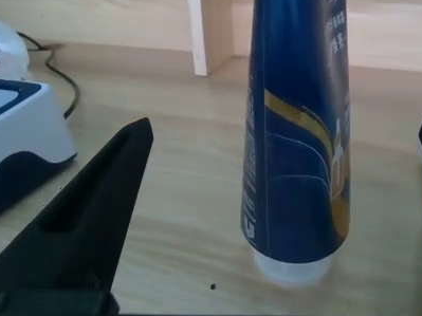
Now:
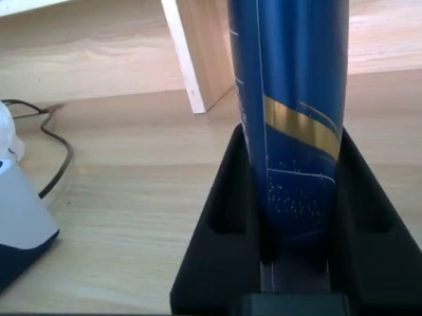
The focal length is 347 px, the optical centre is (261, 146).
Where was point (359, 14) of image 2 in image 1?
[359, 12]
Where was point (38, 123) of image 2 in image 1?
[43, 58]
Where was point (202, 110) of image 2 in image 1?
[204, 73]
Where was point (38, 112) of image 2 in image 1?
[39, 48]
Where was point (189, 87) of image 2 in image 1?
[196, 51]
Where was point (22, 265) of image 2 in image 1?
[46, 175]
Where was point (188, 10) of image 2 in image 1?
out of view
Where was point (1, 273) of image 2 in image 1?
[31, 177]
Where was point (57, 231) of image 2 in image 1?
[75, 154]
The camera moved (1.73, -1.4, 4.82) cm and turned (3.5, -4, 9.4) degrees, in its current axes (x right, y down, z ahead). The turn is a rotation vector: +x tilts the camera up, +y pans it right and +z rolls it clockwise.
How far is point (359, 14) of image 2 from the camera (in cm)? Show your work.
Match in image 1: (359, 12)
Lens distortion: small
Corrected for the turn = (359, 12) rotated by (-3.5, 4, -9.4) degrees = (361, 17)
Shift in y = 17 − 14 = 3 px, too small to triangulate
Depth ≈ 43.0 cm
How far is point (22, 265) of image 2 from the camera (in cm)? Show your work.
Match in image 1: (46, 175)
Lens distortion: small
Corrected for the turn = (46, 175) rotated by (-3.5, 4, -9.4) degrees = (85, 227)
Shift in x = 85 − 22 = 63 px
Pixels from centre = 85 − 261 = -176 px
Depth = (focal length × move right − pixels from centre × move ahead) ÷ shift = (347 × 1.73 − (-176) × 4.82) ÷ 63 = (600.31 − (-848.32)) ÷ 63 = 1448.63 ÷ 63 = 23.0 cm
